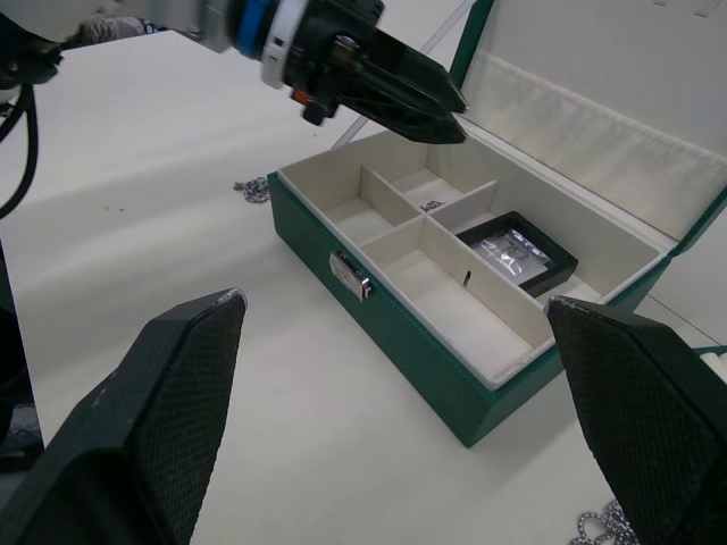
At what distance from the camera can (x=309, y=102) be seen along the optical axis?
23.8 cm

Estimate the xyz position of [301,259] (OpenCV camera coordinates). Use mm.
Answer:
(-48, -9, 346)

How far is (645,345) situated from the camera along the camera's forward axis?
0.234ft

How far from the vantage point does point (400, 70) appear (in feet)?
0.810

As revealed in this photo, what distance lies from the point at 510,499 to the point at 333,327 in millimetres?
146

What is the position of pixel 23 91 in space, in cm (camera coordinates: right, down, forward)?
(-18.6, -9.9, 24.0)

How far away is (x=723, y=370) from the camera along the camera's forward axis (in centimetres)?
25.8

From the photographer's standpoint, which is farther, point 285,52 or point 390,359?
point 390,359

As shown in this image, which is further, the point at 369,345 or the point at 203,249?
the point at 203,249

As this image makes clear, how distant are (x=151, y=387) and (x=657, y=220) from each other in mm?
322

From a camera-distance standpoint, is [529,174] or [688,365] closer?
[688,365]

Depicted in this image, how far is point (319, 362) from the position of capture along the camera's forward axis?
0.930ft

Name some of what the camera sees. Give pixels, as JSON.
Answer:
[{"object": "small chain", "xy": [432, 204]}]

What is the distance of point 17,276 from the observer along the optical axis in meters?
0.328

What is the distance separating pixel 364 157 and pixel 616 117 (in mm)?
186

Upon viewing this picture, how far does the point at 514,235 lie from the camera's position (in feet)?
1.135

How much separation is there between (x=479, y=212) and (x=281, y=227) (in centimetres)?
16.6

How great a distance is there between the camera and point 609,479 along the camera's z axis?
8.0cm
